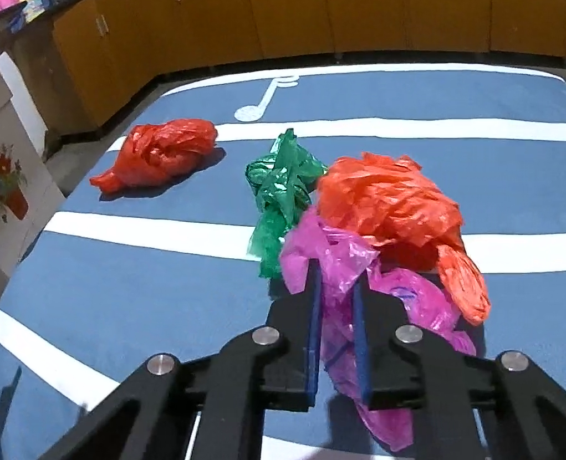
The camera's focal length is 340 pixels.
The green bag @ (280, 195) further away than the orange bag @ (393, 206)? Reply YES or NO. YES
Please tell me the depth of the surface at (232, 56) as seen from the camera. Looks like 165.9 centimetres.
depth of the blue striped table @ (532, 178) 19.9 centimetres.
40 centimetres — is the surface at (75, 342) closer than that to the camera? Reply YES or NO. YES
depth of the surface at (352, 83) The surface at (352, 83) sits about 34.7 centimetres away.
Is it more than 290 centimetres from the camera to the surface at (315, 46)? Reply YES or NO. NO
